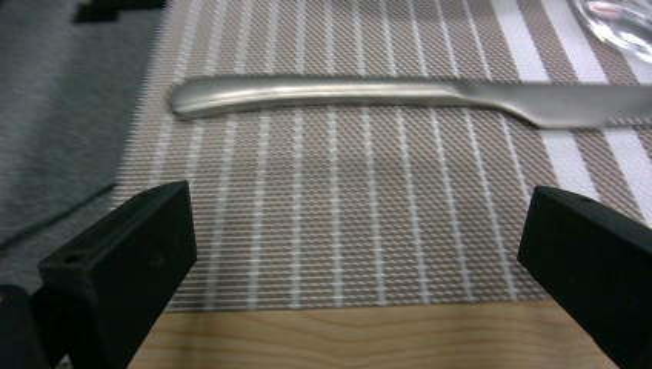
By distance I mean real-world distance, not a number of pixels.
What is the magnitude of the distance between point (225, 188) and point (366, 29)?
0.310 ft

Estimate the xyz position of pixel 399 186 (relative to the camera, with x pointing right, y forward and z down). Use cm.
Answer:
(2.5, 11.5, 0.1)

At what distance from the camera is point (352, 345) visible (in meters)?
0.094

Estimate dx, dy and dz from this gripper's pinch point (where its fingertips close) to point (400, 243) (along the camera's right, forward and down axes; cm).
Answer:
(1.4, -0.7, 1.1)

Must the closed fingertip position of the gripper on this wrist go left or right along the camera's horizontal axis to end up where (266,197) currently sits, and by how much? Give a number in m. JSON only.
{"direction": "left", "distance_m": 0.030}

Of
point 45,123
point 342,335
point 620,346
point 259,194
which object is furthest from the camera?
point 45,123

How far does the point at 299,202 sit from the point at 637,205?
11.2cm

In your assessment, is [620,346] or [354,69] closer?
[620,346]

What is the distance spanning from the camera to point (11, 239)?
0.780 m

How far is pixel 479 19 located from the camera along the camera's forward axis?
0.150 meters

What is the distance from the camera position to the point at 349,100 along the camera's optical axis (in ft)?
0.422

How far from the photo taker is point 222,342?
9.6 centimetres

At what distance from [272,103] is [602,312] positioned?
0.373 feet

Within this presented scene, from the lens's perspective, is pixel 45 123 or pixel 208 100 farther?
pixel 45 123

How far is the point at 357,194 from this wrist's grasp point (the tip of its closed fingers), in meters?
0.004

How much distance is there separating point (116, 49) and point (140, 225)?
1.248 metres

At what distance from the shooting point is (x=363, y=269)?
103mm

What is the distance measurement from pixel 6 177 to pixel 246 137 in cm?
107.9

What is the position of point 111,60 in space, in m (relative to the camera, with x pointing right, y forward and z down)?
(-0.669, 1.032, -0.387)

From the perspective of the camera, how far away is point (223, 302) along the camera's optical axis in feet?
0.330

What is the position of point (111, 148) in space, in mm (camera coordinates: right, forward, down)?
(-573, 884, -97)

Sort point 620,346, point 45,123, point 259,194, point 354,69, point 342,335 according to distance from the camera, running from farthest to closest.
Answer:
point 45,123 → point 354,69 → point 259,194 → point 342,335 → point 620,346

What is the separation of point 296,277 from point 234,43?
0.108 meters

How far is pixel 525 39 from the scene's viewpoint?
143 millimetres

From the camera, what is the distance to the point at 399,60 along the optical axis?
5.54 inches

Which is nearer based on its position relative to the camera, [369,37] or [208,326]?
[208,326]

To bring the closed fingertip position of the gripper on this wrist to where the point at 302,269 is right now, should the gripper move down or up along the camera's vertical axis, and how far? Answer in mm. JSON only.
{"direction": "down", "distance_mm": 19}
